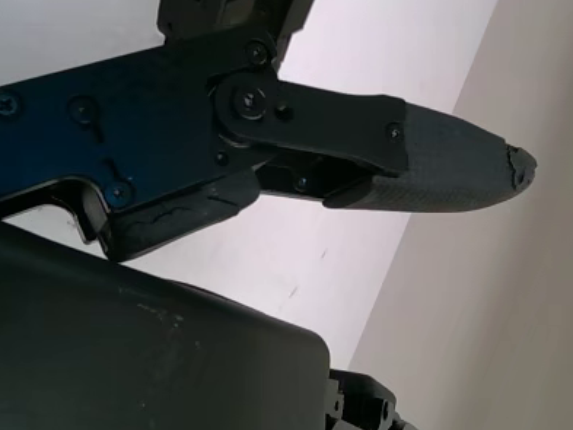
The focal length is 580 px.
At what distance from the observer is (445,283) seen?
2.304 ft

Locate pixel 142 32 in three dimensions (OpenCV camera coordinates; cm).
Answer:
(-7.3, -9.2, 28.6)

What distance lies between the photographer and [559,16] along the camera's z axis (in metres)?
0.765

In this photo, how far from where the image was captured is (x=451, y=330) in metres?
0.697

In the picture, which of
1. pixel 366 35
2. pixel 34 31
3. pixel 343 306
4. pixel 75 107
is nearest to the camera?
pixel 75 107

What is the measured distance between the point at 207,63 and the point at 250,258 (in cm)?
35.0

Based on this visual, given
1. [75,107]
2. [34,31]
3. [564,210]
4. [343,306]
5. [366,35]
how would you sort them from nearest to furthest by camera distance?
1. [75,107]
2. [34,31]
3. [366,35]
4. [343,306]
5. [564,210]

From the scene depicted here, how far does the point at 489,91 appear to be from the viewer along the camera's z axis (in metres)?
0.745

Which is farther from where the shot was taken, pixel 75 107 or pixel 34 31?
pixel 34 31

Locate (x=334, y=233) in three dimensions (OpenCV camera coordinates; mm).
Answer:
(45, 17, 536)

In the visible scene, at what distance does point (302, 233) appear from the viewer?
48.4cm

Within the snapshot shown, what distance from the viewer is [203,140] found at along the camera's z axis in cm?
8.2

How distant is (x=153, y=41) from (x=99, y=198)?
24.0 centimetres

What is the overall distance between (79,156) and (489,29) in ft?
2.578

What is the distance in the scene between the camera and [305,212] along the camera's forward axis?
48.0cm

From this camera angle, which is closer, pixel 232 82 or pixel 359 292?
pixel 232 82

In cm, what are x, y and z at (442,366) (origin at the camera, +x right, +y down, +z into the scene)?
(18.6, 18.1, 69.1)

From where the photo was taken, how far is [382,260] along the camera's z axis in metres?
0.663

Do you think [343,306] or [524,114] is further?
[524,114]

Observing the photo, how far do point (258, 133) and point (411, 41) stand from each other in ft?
1.716

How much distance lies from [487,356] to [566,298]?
121mm

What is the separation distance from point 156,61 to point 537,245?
71.8 cm

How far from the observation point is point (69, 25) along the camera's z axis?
0.822 ft
